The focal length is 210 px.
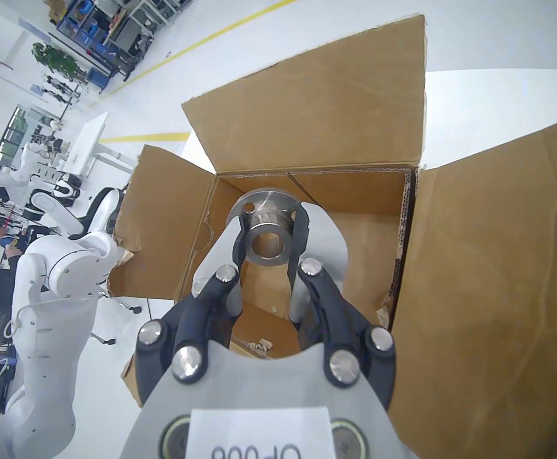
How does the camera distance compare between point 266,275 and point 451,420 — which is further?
point 266,275

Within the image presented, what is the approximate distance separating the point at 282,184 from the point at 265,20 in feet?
8.032

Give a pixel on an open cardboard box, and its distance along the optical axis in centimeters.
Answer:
(330, 108), 20.1 centimeters

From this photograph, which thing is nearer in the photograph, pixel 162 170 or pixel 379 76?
pixel 379 76

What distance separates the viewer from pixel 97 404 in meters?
1.643

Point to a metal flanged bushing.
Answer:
(266, 217)

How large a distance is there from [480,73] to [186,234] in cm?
56.9

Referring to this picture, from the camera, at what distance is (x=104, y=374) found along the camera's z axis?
1703mm

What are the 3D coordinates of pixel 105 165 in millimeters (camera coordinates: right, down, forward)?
(-2505, -883, 3089)

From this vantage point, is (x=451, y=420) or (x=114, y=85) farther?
(x=114, y=85)

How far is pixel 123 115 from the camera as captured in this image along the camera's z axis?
10.873 feet

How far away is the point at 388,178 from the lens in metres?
0.224

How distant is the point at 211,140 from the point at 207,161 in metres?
0.385

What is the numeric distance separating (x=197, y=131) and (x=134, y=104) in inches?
153.28

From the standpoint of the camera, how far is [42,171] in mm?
3164

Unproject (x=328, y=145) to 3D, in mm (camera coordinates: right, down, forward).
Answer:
(64, -86, 229)

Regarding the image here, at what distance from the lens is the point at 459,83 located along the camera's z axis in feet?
1.076

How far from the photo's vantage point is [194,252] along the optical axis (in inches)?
13.78

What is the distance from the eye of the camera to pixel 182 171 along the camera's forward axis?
33.3 centimetres
